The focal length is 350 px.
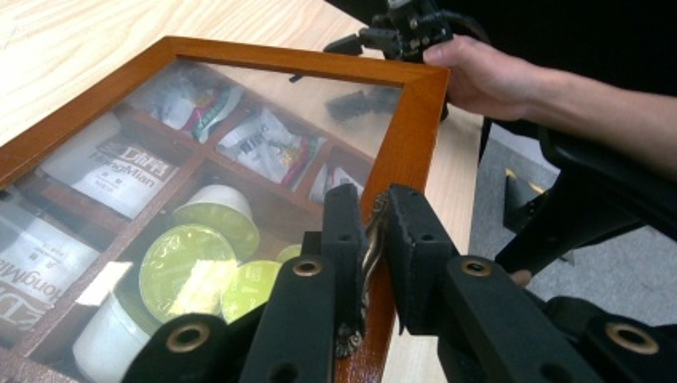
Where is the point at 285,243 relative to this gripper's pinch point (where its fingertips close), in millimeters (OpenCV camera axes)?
(-35, 17, 46)

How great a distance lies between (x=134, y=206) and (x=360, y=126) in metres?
0.129

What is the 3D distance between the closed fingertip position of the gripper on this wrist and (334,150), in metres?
0.089

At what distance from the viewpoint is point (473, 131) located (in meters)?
0.441

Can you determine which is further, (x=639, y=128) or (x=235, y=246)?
(x=639, y=128)

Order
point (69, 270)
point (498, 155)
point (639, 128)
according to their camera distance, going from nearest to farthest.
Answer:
point (69, 270), point (639, 128), point (498, 155)

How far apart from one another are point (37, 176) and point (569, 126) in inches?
17.26

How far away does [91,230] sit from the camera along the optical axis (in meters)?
0.163

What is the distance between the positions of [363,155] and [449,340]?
0.417ft

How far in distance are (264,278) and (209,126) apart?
0.378ft

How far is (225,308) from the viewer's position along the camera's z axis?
0.126 metres

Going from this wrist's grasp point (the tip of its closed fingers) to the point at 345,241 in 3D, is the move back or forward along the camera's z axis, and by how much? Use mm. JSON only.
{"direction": "back", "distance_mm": 33}

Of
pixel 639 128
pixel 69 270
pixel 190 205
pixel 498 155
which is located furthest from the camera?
pixel 498 155

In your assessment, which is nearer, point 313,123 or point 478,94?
point 313,123

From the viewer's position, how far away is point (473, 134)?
0.438m

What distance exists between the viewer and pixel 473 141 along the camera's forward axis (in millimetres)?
429

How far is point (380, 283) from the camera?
103mm

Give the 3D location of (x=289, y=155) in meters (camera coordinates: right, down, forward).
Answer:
(-0.027, -0.020, 0.195)

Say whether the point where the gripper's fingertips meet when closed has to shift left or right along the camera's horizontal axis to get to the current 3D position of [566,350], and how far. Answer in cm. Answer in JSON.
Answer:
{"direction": "right", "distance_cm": 2.4}

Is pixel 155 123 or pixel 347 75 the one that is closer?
pixel 155 123

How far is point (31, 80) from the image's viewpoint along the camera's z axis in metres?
0.249

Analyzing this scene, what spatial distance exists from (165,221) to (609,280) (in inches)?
70.38

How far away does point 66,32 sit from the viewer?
283 mm

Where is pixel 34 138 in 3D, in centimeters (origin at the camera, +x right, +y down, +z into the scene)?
(-16.9, -2.9, 19.1)

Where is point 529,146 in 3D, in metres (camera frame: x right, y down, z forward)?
(1.080, -0.252, 1.933)

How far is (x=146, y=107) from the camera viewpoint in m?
0.221

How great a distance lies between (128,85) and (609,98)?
16.58 inches
